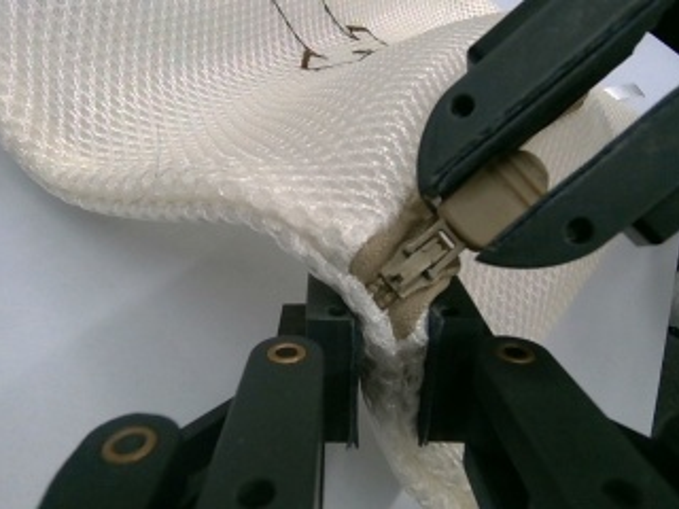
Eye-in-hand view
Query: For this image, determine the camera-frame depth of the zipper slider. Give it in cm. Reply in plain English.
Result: The zipper slider appears at a camera distance of 7.3 cm.
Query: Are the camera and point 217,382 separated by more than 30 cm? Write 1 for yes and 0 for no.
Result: 0
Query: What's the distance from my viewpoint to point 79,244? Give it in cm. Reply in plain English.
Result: The photo places point 79,244 at a depth of 11.5 cm.
